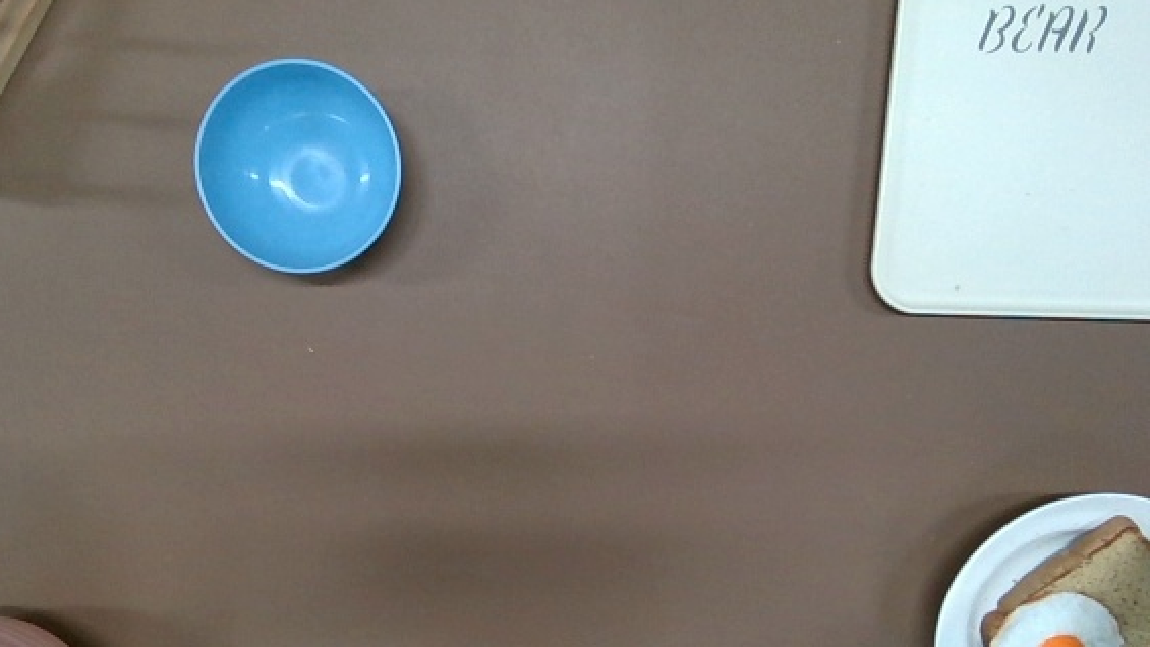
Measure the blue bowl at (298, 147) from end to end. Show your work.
Actual size ≈ 13.5 cm
Edge pixels: (298, 60), (298, 271)
Size in pixels = 271 - 60 = 211 px
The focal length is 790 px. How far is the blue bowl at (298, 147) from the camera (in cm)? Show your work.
Depth = focal length · actual size / size in pixels = 790 · 13.5 / 211 = 50.5 cm
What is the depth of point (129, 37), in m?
0.546
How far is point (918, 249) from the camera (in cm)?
55.8
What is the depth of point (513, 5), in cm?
53.8
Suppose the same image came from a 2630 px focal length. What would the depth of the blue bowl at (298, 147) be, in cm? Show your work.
Depth = focal length · actual size / size in pixels = 2630 · 13.5 / 211 = 168.3 cm
